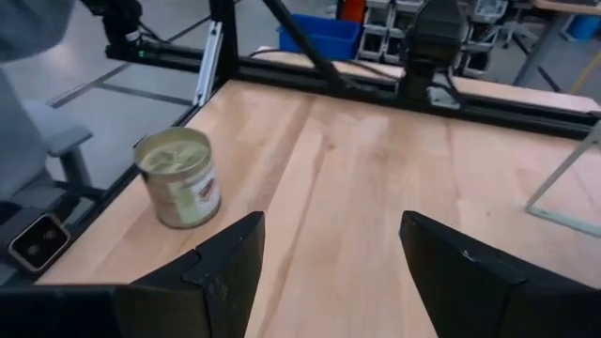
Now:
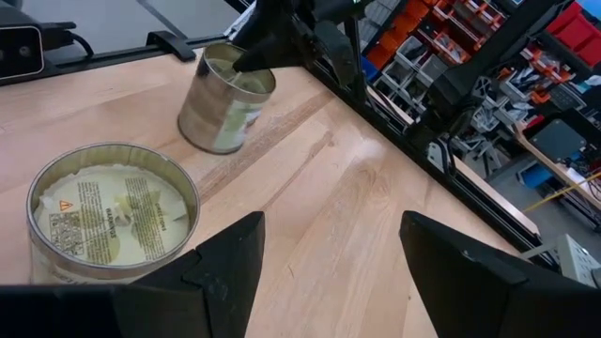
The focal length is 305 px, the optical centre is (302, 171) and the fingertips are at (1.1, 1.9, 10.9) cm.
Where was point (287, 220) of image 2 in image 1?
[317, 247]
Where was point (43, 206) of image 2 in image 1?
out of view
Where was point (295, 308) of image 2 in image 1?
[356, 326]
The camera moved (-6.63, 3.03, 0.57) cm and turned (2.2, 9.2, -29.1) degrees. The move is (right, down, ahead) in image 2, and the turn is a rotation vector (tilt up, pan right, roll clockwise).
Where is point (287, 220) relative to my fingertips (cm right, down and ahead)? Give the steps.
Same point in image 1: (317, 247)
Lens distortion: small
Without the rotation = (317, 247) rotated by (-2.2, -9.2, 29.1) degrees = (227, 246)
Parallax in x = 227 - 287 = -60 px
Pixels from centre = 227 - 302 = -75 px
Depth = (focal length · move right - pixels from centre · move ahead) / parallax = (305 · (-6.63) - (-75) · 0.57) / (-60) = (-2022.15 - (-42.75)) / (-60) = -1979.4 / (-60) = 33.0 cm
Right of the camera = (x - centre x) · depth / focal length = (287 - 302) · 33.0 / 305 = -1.6 cm
Down from the camera = (y - centre y) · depth / focal length = (220 - 171) · 33.0 / 305 = 5.3 cm
From the fingertips = (right, down, depth) - fingertips = (-1.6, 5.3, 33.0) - (1.1, 1.9, 10.9) = (-2.7, 3.4, 22.1) cm
If I closed now, would that point be between the fingertips? no
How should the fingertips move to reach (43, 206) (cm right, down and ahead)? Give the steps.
Same point in image 1: out of view, so can't triangulate
Depth ≈ 14.9 cm
Right of the camera = (x - centre x) · depth / focal length = (43 - 302) · 14.9 / 305 = -12.7 cm
Down from the camera = (y - centre y) · depth / focal length = (206 - 171) · 14.9 / 305 = 1.7 cm
From the fingertips = (right, down, depth) - fingertips = (-12.7, 1.7, 14.9) - (1.1, 1.9, 10.9) = (-13.8, -0.2, 4.0) cm
If I closed now, would that point be between the fingertips? no
